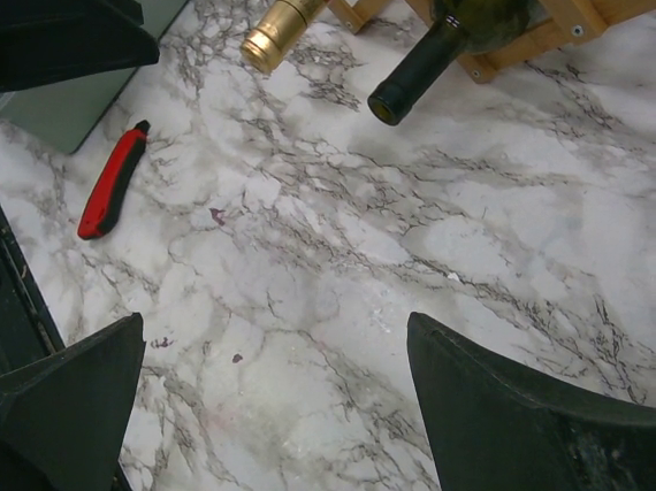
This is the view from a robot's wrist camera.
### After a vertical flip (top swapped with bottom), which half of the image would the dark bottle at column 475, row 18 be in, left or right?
Right

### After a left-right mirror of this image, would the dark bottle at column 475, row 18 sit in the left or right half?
Left

